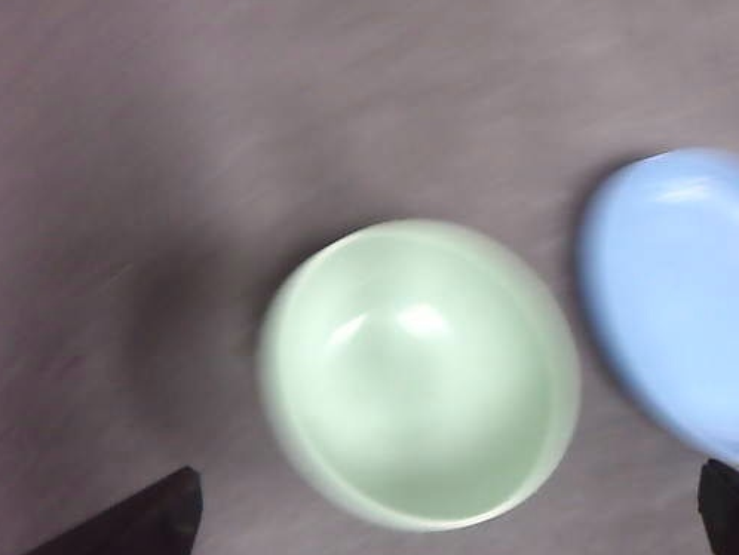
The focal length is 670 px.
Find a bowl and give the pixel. (420, 373)
